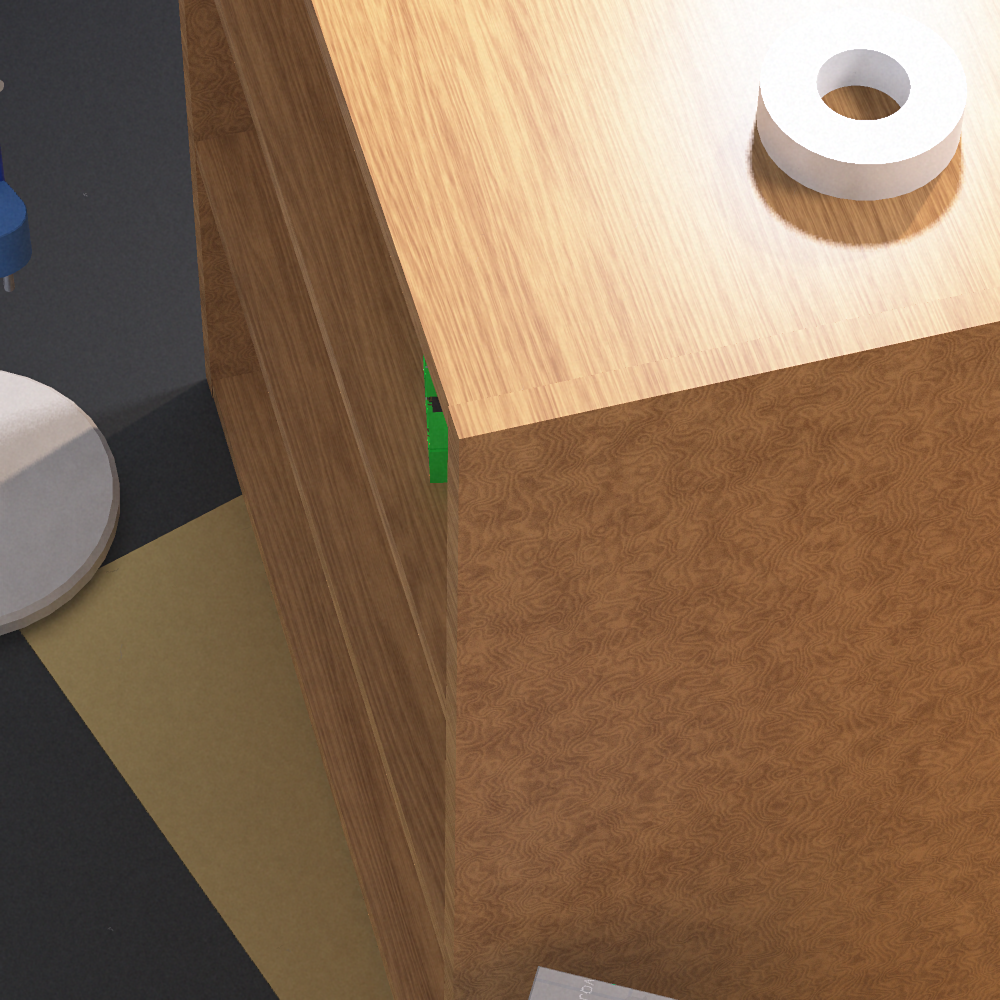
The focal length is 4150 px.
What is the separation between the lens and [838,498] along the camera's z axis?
142.6 cm

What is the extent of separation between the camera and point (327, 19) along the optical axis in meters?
1.439

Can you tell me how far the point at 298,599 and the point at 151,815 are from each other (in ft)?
0.421

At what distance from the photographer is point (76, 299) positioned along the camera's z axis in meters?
2.069

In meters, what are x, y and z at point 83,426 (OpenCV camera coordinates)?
(-0.201, -0.035, 2.004)

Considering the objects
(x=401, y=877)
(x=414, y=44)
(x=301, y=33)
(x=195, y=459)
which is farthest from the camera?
(x=195, y=459)

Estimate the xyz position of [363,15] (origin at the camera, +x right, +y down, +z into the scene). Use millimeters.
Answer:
(-47, -168, 1440)

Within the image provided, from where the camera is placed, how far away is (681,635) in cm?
147.0

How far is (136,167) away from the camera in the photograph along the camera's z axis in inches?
83.41

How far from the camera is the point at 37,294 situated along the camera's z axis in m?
2.070

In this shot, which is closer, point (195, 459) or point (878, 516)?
point (878, 516)

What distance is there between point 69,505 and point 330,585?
0.271m

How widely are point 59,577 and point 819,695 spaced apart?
53.5 cm

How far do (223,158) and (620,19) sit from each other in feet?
1.509

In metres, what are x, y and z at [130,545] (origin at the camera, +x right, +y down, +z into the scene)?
(-0.177, 0.022, 1.984)

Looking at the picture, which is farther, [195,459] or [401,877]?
[195,459]

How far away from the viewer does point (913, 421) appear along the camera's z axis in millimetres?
1400

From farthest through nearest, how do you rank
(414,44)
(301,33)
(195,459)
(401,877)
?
1. (195,459)
2. (401,877)
3. (301,33)
4. (414,44)

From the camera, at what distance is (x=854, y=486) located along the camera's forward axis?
142.3 cm

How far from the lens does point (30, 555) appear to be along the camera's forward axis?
1961 mm

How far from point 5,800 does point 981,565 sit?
586 mm

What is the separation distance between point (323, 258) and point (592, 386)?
0.283 m
